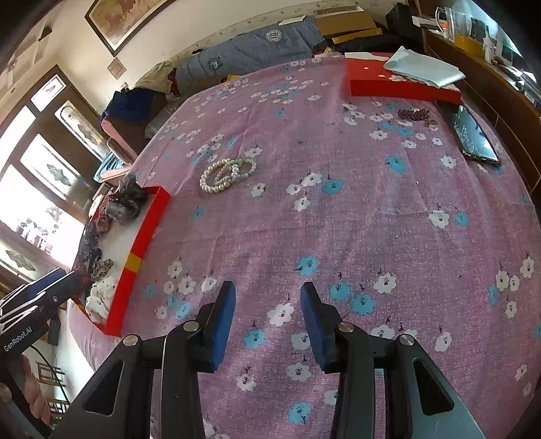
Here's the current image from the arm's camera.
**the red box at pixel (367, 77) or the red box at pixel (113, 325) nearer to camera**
red box at pixel (113, 325)

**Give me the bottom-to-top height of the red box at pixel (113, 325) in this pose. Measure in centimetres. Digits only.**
2.3

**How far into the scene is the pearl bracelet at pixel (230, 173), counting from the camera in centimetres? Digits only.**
30.4

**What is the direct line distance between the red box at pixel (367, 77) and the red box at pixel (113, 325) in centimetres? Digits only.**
59.3

